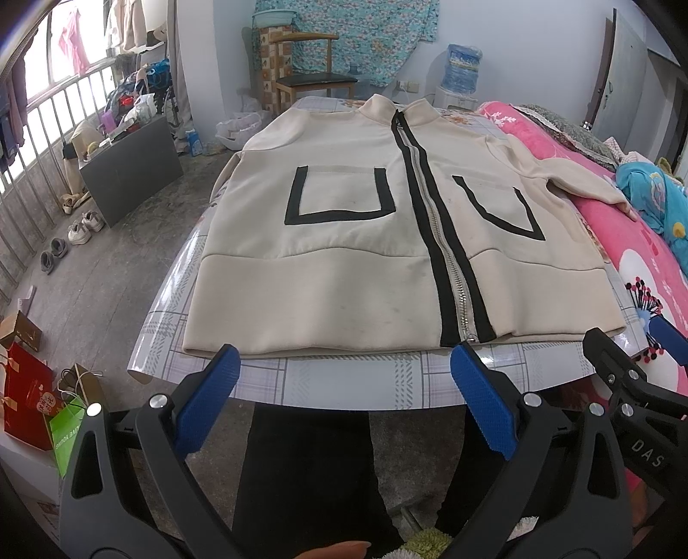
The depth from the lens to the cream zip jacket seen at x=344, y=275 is 8.8 in.
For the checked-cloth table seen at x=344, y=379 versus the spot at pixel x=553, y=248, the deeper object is the spot at pixel x=553, y=248.
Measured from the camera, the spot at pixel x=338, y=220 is 10.7 in away.
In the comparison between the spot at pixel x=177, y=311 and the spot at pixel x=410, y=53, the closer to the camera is the spot at pixel x=177, y=311.
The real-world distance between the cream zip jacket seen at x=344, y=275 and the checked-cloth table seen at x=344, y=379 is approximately 3.4 in.
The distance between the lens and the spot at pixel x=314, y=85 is 45.9 in.
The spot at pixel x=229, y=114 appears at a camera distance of 56.4 in.
